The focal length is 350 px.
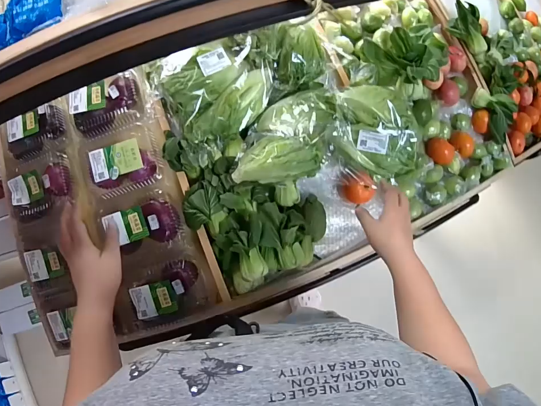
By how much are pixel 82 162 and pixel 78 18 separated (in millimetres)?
447

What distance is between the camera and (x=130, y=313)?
1.998 feet

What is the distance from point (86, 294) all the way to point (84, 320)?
33mm

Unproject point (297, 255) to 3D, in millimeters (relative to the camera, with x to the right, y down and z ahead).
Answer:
(51, 98, 654)

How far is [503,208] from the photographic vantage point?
4.803 ft

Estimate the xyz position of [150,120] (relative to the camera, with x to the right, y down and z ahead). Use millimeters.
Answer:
(-236, -160, 651)

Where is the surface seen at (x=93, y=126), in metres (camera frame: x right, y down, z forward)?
(-0.352, -0.148, 0.626)

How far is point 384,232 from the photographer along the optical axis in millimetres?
471

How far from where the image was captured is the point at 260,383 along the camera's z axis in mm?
214

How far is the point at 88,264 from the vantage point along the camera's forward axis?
38.0 centimetres

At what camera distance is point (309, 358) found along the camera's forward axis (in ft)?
0.740

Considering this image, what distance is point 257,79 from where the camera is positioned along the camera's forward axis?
0.648 meters

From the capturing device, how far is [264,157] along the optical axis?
24.47 inches

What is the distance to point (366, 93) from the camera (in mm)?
631
